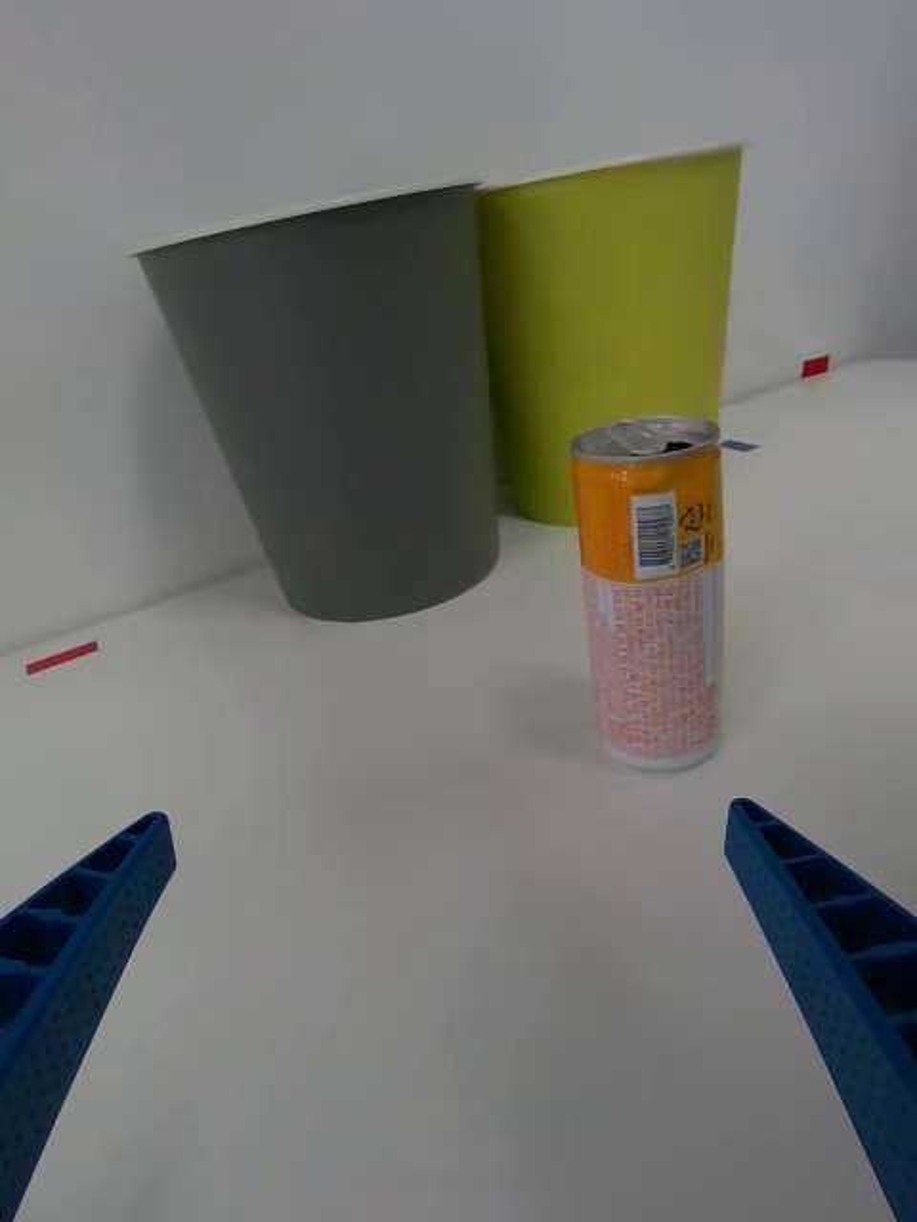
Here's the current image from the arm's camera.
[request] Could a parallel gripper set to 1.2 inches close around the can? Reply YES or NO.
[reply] NO
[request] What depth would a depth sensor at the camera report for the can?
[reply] 10.4 inches, roughly.
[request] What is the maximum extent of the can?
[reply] About 5.3 inches, I think.
